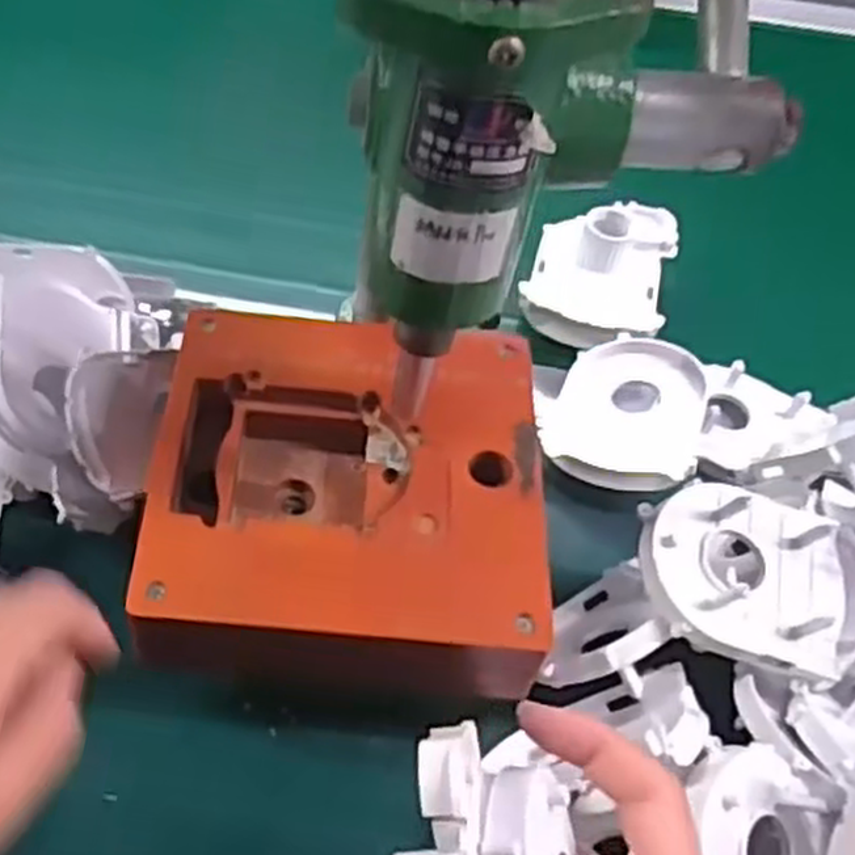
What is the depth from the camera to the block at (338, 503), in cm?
40.9
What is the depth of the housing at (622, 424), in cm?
48.6
